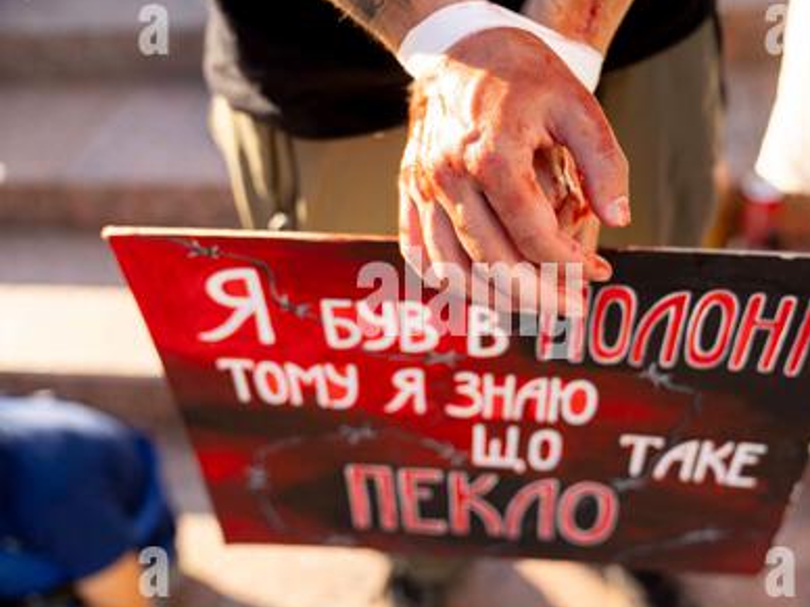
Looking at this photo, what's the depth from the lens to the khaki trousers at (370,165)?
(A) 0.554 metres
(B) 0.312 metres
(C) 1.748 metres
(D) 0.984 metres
D
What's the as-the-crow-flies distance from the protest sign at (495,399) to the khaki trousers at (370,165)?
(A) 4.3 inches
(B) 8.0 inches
B
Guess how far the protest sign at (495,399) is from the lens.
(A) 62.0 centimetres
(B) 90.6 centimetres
B
